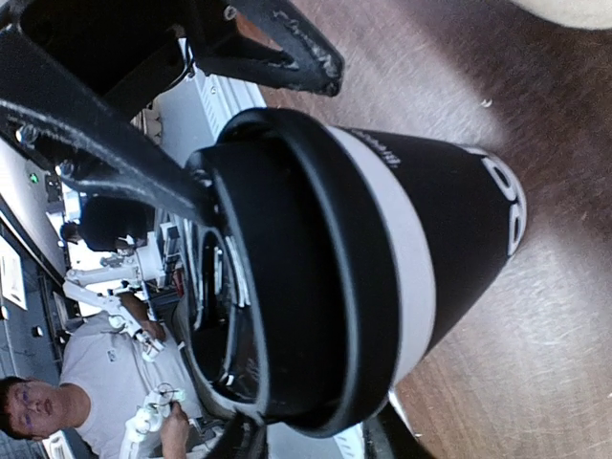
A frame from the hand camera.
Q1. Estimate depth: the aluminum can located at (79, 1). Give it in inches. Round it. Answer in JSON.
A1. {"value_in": null}

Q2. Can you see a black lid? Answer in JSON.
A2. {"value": true}

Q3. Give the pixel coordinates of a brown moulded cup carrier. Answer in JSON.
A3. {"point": null}

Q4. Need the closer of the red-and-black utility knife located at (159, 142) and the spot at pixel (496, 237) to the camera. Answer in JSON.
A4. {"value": null}

